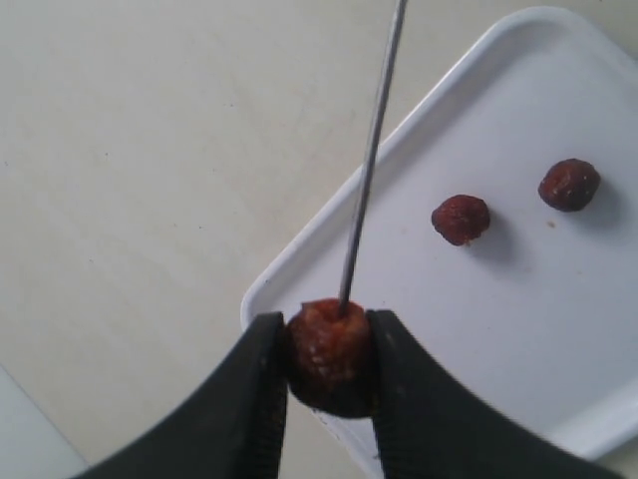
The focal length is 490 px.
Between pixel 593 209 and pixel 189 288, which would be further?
pixel 189 288

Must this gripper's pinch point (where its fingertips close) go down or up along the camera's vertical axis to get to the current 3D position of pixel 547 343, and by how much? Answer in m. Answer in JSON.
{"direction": "down", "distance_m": 0.035}

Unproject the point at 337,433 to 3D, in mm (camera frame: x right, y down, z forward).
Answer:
(13, 141, 322)

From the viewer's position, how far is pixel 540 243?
10.01 inches

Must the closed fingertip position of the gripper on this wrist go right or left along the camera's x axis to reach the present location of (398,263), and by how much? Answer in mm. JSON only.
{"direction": "right", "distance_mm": 46}

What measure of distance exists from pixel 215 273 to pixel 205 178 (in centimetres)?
6.6

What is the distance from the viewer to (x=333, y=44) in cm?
27.8

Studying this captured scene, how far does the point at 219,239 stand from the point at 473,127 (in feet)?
0.581

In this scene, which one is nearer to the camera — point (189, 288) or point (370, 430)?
point (370, 430)

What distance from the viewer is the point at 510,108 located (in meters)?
0.248

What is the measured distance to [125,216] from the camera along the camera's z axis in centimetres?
36.0

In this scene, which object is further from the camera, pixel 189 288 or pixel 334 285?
pixel 189 288

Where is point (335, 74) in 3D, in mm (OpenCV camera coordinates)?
(10, -81, 280)

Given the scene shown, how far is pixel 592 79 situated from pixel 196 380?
1.034 ft

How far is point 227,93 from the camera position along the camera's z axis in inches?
12.15

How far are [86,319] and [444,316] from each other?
0.284 meters

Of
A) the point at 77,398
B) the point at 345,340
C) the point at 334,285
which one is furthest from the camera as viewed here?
the point at 77,398

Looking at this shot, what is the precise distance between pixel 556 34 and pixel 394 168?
3.92 inches

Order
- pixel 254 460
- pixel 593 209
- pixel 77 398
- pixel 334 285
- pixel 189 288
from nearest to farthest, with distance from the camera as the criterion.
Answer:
pixel 254 460 → pixel 593 209 → pixel 334 285 → pixel 189 288 → pixel 77 398

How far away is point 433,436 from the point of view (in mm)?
67

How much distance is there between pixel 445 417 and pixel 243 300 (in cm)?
26.0

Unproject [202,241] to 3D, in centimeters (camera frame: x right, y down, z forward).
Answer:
(-7.9, 1.7, 33.8)

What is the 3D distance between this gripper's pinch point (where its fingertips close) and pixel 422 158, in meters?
0.172

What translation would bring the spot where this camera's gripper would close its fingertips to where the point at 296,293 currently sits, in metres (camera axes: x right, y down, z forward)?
(-0.015, 0.018, 0.196)

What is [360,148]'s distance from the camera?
0.928 feet

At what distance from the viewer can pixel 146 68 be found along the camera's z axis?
1.077 feet

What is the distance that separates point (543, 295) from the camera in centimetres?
25.9
